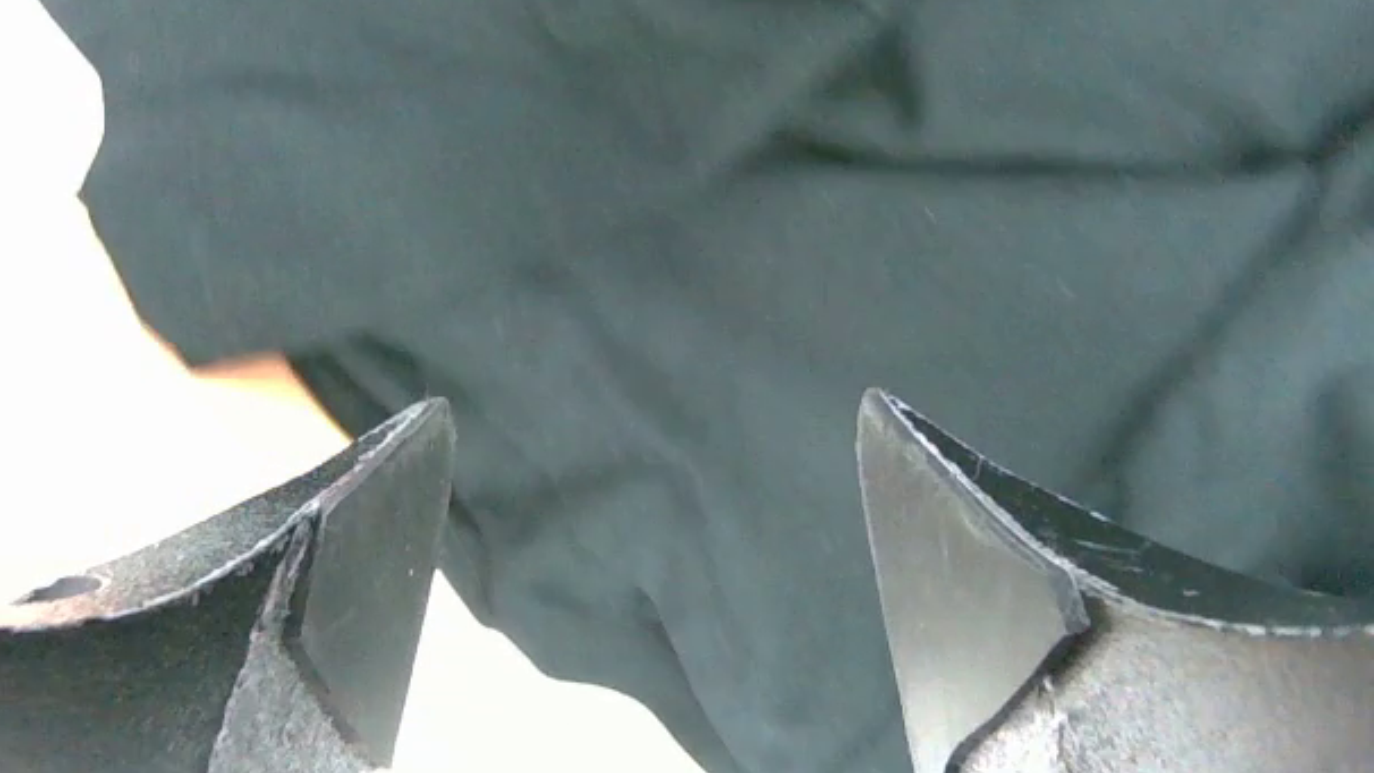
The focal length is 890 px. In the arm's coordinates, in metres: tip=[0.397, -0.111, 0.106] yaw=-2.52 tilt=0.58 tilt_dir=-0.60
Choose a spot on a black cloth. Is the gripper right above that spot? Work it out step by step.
Black cloth: pixel (640, 112)
Going straight down, the gripper lands at: (731, 267)
Offset right in the picture ≈ -0.023 m
Offset up in the picture ≈ 0.040 m
Picture right, in the arm's axes = (cos(yaw), sin(yaw)) = (cos(-2.52), sin(-2.52)) = (-0.813, -0.582)
Picture up, in the arm's axes = (-sin(yaw), cos(yaw)) = (0.582, -0.813)
Move = offset right × picture right + offset up × picture up = -0.023 × (-0.813, -0.582) + 0.040 × (0.582, -0.813) = (0.042, -0.019) m
Goal = tip + move = (0.397, -0.111) + (0.042, -0.019) = (0.439, -0.130) m
Length of the move = √(0.042² + (-0.019)²) = 0.046 m
Lined up (within 0.02 m)? 0.046 ≥ 0.02, so no
